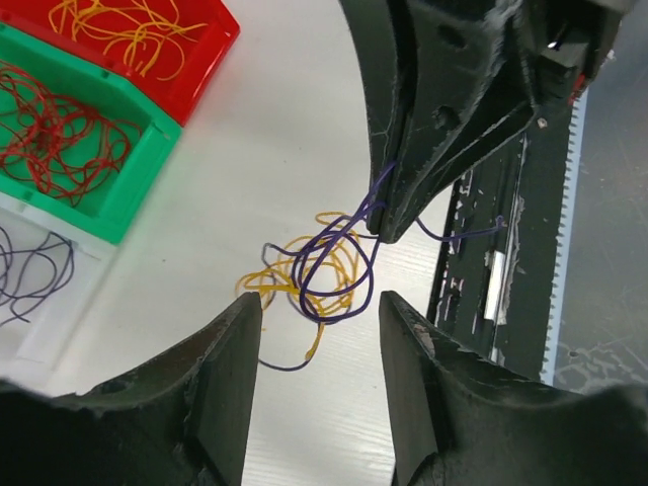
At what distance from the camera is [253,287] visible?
0.40 m

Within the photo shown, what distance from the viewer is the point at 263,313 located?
0.40 meters

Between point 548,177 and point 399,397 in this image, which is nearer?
point 399,397

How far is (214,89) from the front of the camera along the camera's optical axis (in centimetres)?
44.0

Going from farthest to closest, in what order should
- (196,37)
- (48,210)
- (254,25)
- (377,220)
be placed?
(254,25)
(196,37)
(48,210)
(377,220)

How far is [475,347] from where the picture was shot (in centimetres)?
41.9

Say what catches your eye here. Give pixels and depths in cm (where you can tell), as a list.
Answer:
- green bin [137,182]: 37.4 cm
- red bin [203,71]: 40.4 cm
- clear bin [71,314]

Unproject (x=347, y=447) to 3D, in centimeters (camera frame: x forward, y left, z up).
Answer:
(38.7, -2.1, -18.1)

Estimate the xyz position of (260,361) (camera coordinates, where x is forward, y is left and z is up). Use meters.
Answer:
(0.393, 0.057, -0.107)

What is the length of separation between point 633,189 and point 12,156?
24.79 inches

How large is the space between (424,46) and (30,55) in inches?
14.70

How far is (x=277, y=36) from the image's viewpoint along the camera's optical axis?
1.515ft

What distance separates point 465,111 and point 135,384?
0.10 meters

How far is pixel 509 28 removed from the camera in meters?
0.10

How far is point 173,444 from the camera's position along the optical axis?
6.1cm

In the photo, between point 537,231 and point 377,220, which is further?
point 537,231

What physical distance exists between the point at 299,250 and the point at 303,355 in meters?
0.10

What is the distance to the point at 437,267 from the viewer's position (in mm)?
434
